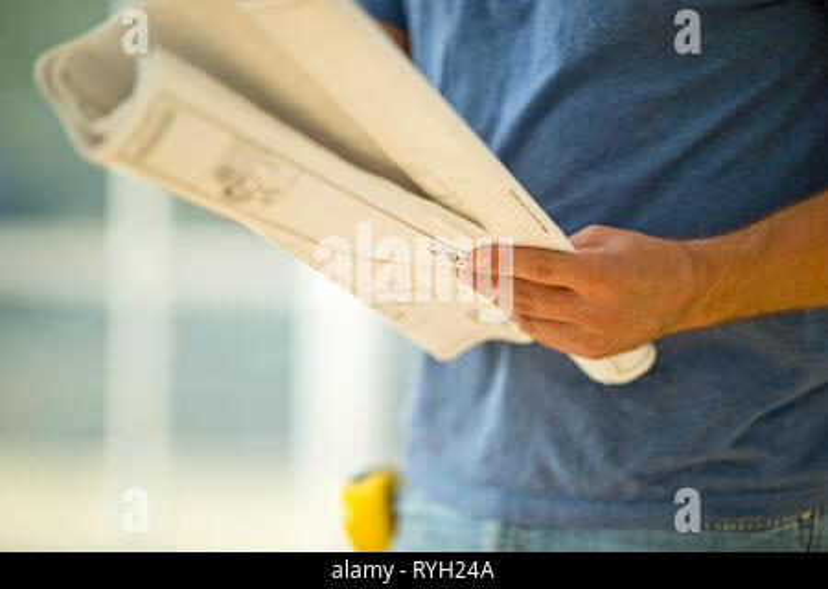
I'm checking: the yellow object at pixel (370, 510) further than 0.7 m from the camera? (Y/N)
Y.

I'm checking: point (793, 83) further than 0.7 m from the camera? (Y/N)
Y.

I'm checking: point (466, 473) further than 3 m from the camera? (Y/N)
N.

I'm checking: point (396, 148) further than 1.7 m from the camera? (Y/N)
N.

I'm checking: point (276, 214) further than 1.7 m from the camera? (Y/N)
N.

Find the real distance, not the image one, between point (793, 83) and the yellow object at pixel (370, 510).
46.4 cm.

